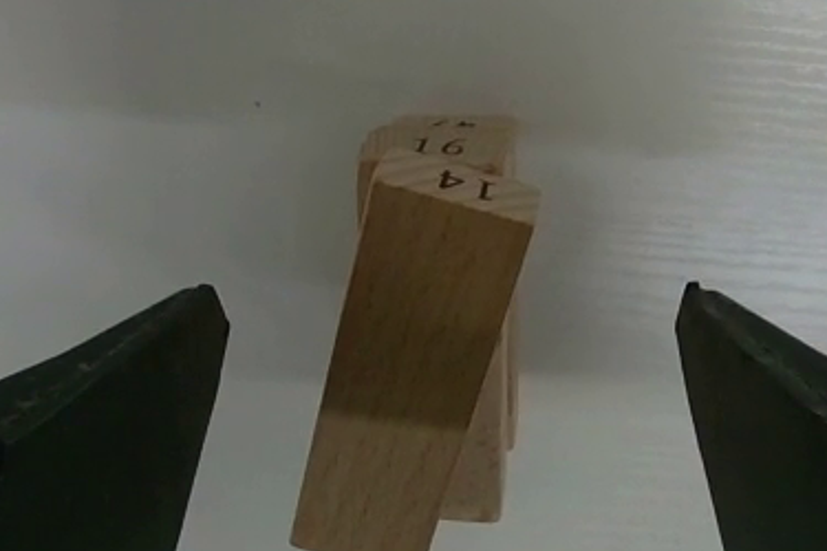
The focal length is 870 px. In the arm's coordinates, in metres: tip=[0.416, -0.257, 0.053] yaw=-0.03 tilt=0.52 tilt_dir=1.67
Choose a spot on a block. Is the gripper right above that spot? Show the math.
Block: pixel (444, 239)
Spot straight below the gripper: (445, 304)
Error right in the picture ≈ 0.002 m
Error up in the picture ≈ 0.019 m
Picture right, in the arm's axes = (cos(yaw), sin(yaw)) = (cos(-0.03), sin(-0.03)) = (1.000, -0.030)
Picture up, in the arm's axes = (-sin(yaw), cos(yaw)) = (0.030, 1.000)
Move = error right × picture right + error up × picture up = 0.002 × (1.000, -0.030) + 0.019 × (0.030, 1.000) = (0.003, 0.019) m
Goal = tip + move = (0.416, -0.257) + (0.003, 0.019) = (0.419, -0.238) m
Distance to move = √(0.003² + 0.019²) = 0.019 m
Lined up (within 0.02 m)? 0.019 < 0.02, so yes
